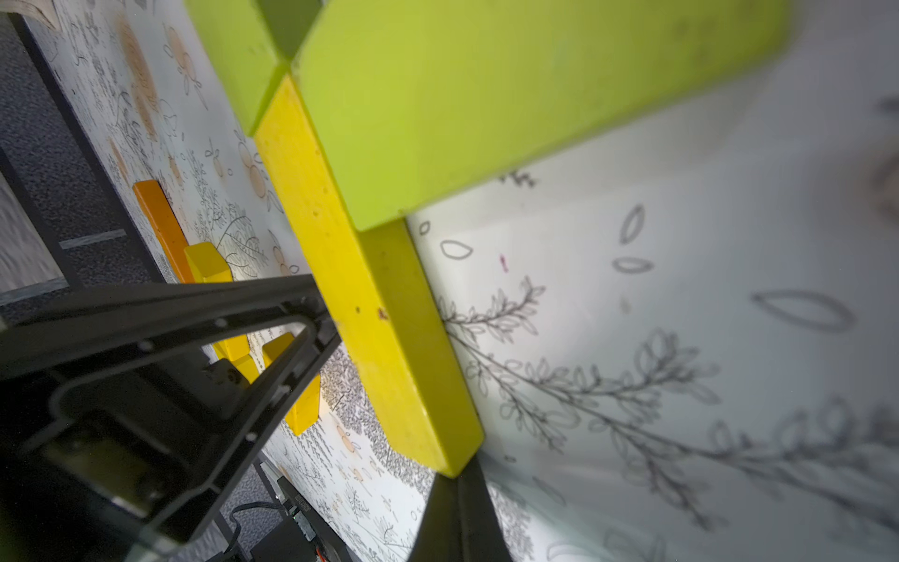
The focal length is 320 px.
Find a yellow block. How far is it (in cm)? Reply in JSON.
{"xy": [366, 268], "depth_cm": 6.5}
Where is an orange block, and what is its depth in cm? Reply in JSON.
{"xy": [151, 197], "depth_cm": 24.3}
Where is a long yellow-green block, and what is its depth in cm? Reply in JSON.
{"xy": [447, 90], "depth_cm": 3.9}
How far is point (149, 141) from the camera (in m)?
0.215
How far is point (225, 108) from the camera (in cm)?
11.6
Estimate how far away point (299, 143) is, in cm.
6.3
